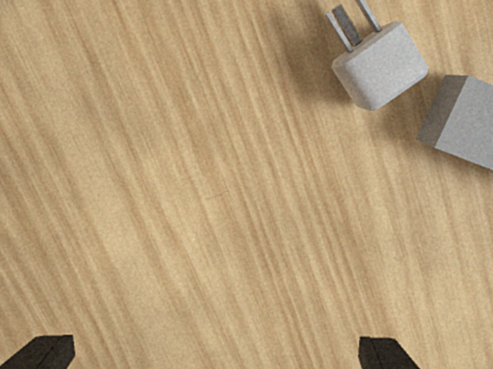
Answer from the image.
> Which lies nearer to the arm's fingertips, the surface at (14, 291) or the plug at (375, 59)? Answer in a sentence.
The plug at (375, 59) is closer.
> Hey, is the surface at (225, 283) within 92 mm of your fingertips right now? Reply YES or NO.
NO
